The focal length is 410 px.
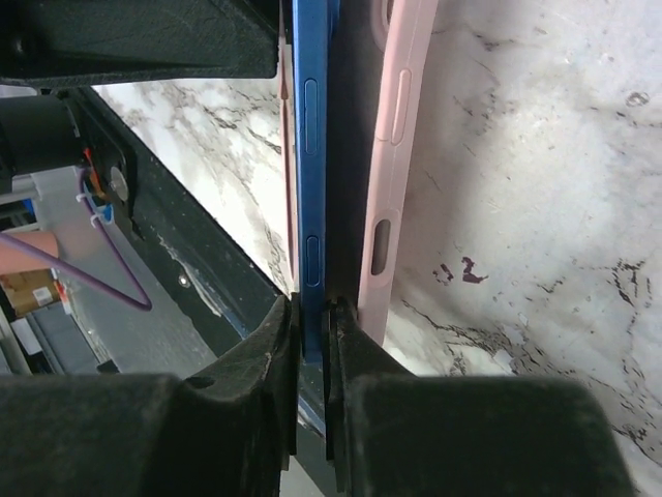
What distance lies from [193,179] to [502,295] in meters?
0.203

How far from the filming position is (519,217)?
0.123m

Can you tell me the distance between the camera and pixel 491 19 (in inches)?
4.29

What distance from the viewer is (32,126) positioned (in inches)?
12.88

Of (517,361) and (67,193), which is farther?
(67,193)

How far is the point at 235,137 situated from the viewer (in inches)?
8.37

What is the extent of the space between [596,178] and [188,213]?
249 mm

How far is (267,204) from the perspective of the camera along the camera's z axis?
0.700ft

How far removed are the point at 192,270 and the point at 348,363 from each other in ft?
0.828

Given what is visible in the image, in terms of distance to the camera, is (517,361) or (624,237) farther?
(517,361)

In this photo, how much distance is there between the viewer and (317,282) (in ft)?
0.408

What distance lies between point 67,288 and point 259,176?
27.23 inches

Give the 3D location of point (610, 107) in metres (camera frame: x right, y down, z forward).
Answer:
(0.067, -0.035, 0.098)

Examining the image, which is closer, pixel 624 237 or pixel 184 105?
pixel 624 237

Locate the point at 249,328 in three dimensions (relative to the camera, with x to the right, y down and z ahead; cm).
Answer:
(-5.8, 5.3, 27.8)

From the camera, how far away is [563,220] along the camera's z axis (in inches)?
4.49

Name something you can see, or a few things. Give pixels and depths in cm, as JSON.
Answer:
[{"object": "case wall", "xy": [398, 115], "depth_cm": 10.4}]

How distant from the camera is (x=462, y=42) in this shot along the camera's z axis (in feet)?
0.381
